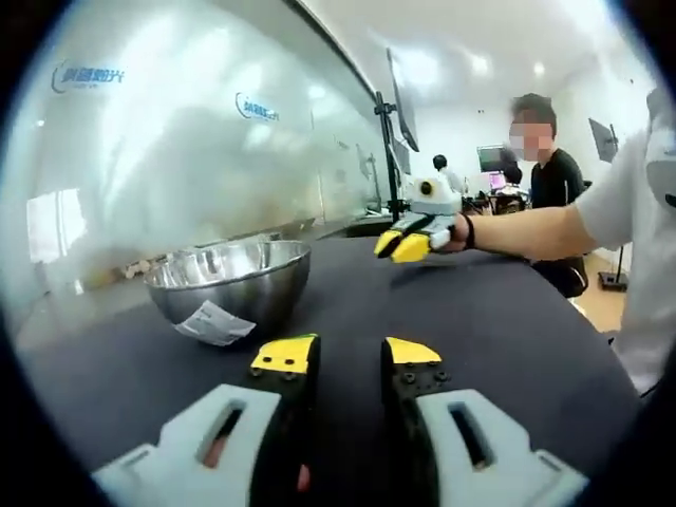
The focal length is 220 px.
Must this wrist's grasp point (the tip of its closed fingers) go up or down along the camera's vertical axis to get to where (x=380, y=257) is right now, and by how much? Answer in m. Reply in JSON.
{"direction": "up", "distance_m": 0.033}

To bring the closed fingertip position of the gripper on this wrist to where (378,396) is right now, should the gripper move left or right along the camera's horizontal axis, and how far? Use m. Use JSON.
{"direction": "right", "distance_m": 0.027}

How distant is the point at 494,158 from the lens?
249.9 cm

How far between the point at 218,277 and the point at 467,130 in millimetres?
4231

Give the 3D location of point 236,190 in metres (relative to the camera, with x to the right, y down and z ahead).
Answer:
(-0.346, -0.169, 0.640)

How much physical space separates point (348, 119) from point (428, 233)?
1.700 m

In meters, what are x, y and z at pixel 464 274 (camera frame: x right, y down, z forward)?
(0.203, 0.052, 0.338)

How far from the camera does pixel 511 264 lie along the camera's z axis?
0.333m

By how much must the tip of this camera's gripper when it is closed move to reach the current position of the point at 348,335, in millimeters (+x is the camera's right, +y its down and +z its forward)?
(6, 44, 93)

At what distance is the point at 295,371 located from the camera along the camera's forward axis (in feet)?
0.243

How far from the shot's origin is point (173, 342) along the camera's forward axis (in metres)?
0.196

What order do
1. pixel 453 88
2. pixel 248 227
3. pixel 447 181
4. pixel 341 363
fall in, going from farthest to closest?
pixel 453 88, pixel 248 227, pixel 447 181, pixel 341 363

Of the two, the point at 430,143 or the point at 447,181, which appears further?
the point at 430,143

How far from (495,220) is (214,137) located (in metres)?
0.750

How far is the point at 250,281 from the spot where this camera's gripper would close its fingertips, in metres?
0.077

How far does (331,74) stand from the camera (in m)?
1.345

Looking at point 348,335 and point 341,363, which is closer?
point 341,363

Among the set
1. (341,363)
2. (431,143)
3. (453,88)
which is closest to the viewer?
(341,363)

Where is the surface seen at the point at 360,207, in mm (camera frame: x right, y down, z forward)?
(137, -307, 1886)

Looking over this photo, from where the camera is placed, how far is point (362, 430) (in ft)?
0.329

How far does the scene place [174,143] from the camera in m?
0.410

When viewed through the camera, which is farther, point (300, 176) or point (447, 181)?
point (300, 176)

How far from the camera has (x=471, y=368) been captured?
0.443 ft

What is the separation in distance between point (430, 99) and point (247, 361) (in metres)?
4.185

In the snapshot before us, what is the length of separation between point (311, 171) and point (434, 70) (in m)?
2.662

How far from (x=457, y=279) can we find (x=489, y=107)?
168.95 inches

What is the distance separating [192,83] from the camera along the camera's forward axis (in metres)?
0.410
